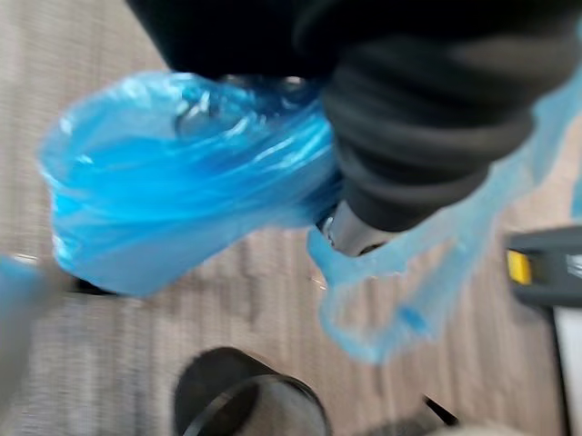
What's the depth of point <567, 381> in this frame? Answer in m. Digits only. 1.207
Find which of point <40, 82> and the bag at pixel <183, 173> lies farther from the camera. point <40, 82>
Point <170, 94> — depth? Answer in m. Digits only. 0.075
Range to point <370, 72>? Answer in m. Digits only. 0.052
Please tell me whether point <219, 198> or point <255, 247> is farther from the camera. point <255, 247>
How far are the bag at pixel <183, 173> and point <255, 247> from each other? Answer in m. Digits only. 0.572
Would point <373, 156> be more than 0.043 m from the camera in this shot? Yes.
